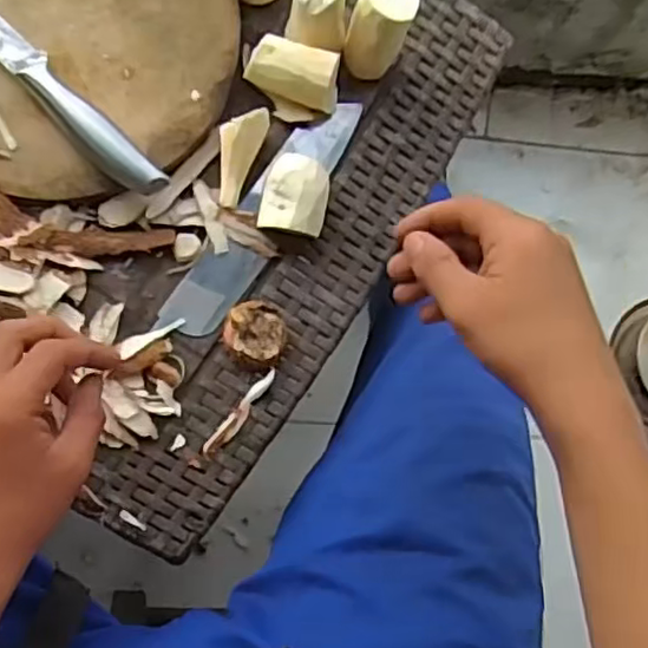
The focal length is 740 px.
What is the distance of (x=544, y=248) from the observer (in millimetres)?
371

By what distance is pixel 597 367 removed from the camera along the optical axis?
34.5 centimetres

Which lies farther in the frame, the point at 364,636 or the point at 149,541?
the point at 149,541

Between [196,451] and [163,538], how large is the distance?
0.194ft

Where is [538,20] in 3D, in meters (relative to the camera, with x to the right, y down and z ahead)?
(0.245, -0.348, 0.945)

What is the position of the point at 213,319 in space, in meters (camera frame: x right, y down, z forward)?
(-0.074, -0.002, 0.484)

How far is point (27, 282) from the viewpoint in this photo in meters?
0.444

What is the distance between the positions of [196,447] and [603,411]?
24.2 cm

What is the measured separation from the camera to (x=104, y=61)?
1.586ft

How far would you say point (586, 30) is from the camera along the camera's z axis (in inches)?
37.79

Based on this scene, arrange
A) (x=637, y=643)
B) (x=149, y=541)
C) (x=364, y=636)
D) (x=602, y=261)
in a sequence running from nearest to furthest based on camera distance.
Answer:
(x=637, y=643)
(x=364, y=636)
(x=149, y=541)
(x=602, y=261)

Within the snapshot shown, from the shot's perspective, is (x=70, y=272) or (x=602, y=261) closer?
(x=70, y=272)

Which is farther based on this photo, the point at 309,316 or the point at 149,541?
the point at 309,316

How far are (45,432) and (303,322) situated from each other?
0.203 m

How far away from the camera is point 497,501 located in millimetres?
439

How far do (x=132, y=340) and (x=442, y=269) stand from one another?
206 millimetres

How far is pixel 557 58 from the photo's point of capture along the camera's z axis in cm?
101.0

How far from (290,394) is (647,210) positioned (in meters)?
0.776

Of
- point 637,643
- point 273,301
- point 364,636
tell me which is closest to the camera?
point 637,643

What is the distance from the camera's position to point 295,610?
398 mm

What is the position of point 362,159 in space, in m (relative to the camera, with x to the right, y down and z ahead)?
(0.025, -0.110, 0.529)

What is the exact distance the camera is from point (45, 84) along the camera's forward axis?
45.3 centimetres
